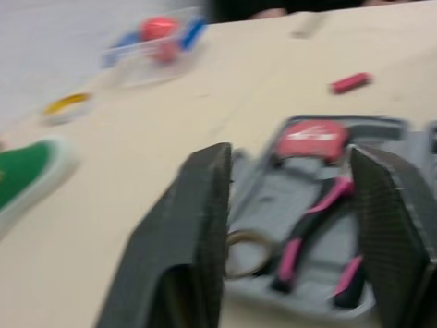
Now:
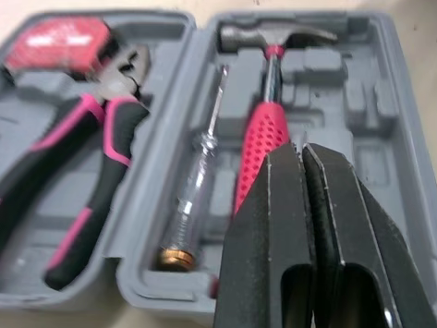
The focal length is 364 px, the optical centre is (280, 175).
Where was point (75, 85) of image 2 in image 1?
[327, 169]
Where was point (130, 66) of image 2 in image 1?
hidden
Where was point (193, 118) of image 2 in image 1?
hidden
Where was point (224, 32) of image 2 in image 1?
out of view
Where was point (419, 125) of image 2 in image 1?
out of view
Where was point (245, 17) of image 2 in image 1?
out of view
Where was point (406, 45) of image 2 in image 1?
out of view
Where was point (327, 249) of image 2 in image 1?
on the gripper
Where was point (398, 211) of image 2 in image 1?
out of view
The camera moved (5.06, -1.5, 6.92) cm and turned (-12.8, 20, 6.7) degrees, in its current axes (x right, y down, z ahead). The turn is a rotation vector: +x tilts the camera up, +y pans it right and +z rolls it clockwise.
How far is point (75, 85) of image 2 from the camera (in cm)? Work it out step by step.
In image 1: (327, 169)
Lens distortion: small
Without the rotation = (327, 169) rotated by (12.8, -20, -6.7) degrees = (191, 86)
Shift in x = 191 − 75 = 116 px
Pixels from centre = 191 − 280 = -89 px
Depth = (focal length × move right − pixels from centre × move ahead) / shift = (364 × 5.06 − (-89) × 6.92) / 116 = (1841.84 − (-615.88)) / 116 = 2457.72 / 116 = 21.2 cm
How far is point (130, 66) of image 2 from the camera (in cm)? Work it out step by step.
In image 1: hidden, so can't triangulate
Estimated depth ≈ 21.8 cm
